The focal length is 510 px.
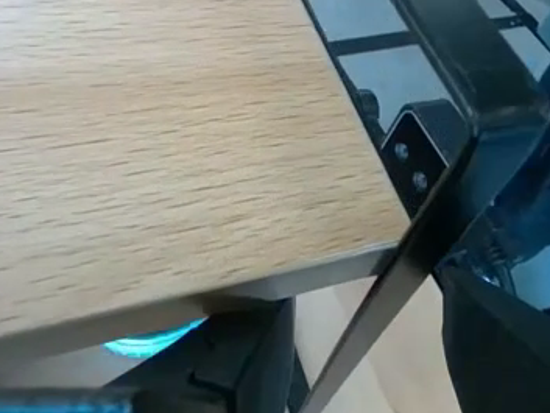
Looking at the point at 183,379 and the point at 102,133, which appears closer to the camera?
the point at 183,379

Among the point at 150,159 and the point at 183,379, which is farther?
the point at 150,159

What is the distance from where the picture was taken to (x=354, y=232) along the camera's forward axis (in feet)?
0.273

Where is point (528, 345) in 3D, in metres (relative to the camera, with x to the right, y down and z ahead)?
(0.035, 0.019, 0.066)

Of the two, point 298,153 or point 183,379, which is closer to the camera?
point 183,379

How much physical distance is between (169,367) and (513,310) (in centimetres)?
5.4

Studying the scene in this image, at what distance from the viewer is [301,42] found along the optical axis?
0.102 metres

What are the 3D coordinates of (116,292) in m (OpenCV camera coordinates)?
(-0.022, 0.012, 0.073)

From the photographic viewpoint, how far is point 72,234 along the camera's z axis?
0.250 feet

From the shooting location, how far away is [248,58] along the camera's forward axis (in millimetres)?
98

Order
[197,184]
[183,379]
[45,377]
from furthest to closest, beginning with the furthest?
1. [45,377]
2. [197,184]
3. [183,379]

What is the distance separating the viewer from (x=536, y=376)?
0.203ft

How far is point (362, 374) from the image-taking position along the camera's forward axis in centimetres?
21.3

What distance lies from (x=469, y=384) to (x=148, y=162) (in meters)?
0.066

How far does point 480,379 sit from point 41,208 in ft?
0.241

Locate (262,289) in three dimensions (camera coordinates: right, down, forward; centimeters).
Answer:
(-0.2, 1.3, 8.1)

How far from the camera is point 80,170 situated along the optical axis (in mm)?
81

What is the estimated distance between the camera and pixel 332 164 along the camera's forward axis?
3.49 inches

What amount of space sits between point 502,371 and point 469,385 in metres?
0.014

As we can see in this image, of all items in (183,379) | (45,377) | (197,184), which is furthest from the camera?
(45,377)

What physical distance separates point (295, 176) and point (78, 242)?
35 mm

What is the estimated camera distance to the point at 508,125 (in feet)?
0.205
